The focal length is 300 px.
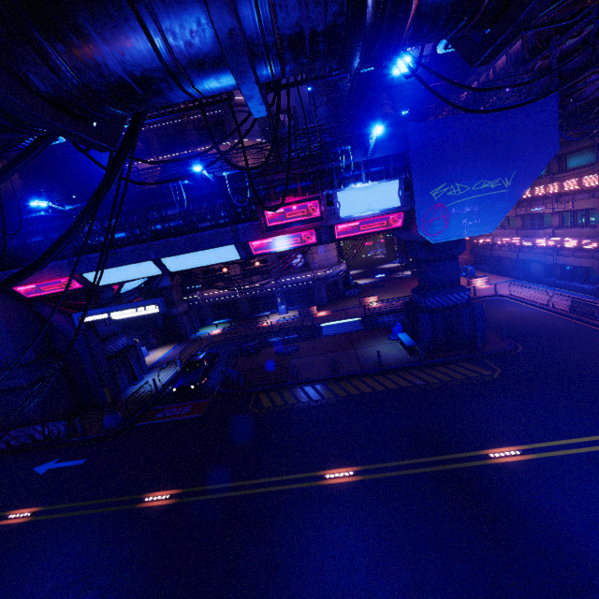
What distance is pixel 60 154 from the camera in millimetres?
32312

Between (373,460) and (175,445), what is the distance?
33.4 feet

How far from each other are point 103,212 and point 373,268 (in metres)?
52.2

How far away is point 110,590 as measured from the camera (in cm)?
909

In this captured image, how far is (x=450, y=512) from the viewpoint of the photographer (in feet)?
31.0

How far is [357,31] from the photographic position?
2008 millimetres

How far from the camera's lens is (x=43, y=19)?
5.80ft

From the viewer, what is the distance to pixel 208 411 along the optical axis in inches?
723

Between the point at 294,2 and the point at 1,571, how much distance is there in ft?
57.4

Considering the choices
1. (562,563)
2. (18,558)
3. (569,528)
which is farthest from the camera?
(18,558)

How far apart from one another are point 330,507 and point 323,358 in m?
12.2

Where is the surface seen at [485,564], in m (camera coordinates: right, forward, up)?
(4.91, 7.91, -7.01)

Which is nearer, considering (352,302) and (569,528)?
(569,528)

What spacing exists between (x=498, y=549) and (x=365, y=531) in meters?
3.60

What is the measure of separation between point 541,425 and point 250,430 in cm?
1300

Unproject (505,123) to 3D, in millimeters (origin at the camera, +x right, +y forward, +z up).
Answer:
(10309, 14961, 8813)

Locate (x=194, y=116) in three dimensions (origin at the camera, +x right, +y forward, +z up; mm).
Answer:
(-12909, 36719, 22433)

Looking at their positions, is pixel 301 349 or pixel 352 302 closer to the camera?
pixel 301 349

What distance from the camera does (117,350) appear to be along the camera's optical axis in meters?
24.2

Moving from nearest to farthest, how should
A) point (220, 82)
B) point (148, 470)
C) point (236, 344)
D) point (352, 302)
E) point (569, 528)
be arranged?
point (220, 82) → point (569, 528) → point (148, 470) → point (236, 344) → point (352, 302)

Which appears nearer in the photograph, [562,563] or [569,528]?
[562,563]

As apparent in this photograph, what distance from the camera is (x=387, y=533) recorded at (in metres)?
9.17

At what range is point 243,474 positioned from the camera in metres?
12.7
